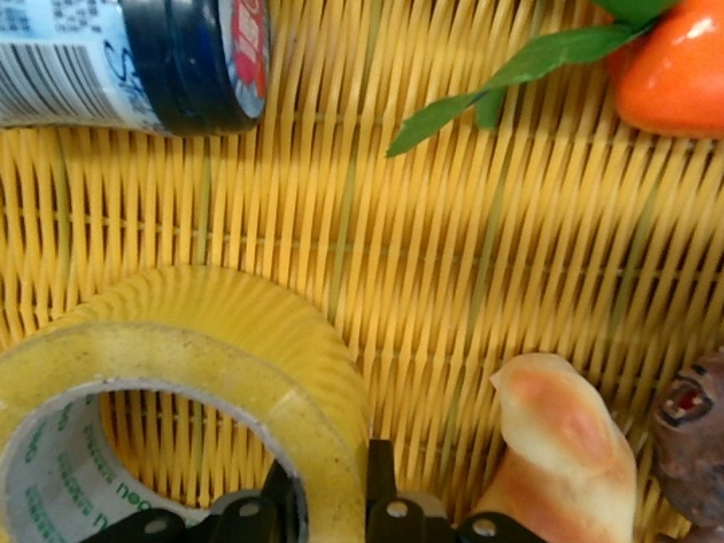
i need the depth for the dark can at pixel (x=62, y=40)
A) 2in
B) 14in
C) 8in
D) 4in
D) 4in
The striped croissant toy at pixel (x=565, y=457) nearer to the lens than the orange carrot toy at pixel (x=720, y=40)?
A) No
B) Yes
A) No
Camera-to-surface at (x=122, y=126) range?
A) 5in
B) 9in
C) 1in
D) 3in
A) 5in
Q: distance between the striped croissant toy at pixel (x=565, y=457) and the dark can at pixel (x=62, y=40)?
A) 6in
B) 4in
A) 6in
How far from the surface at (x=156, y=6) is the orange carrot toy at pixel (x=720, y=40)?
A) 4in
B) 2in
A) 4in
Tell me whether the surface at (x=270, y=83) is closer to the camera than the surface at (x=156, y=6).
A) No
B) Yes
A) No
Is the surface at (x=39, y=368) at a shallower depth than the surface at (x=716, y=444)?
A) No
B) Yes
B) Yes
